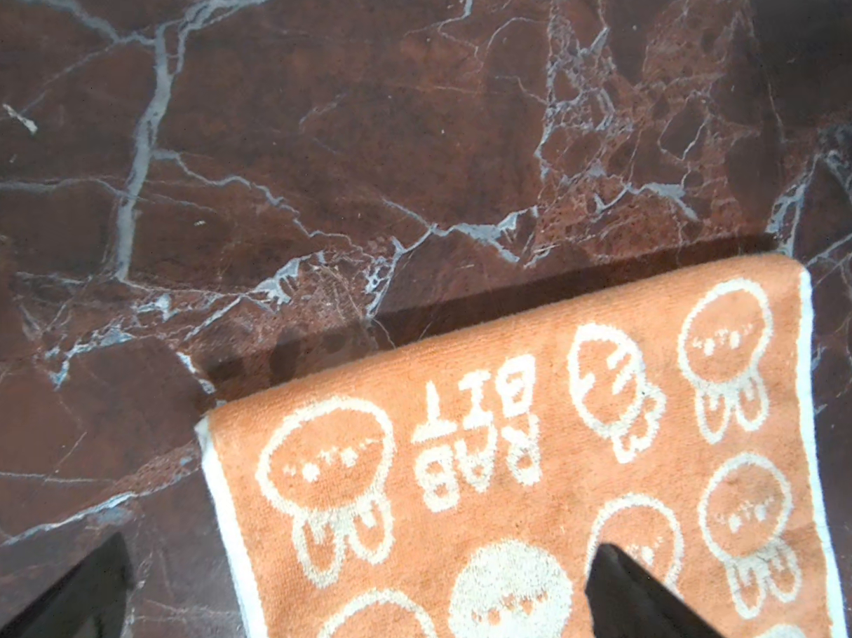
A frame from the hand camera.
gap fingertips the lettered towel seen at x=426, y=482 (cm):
8.9
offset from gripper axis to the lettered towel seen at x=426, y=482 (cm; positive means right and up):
(2.8, -4.8)
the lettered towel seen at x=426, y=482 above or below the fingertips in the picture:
above
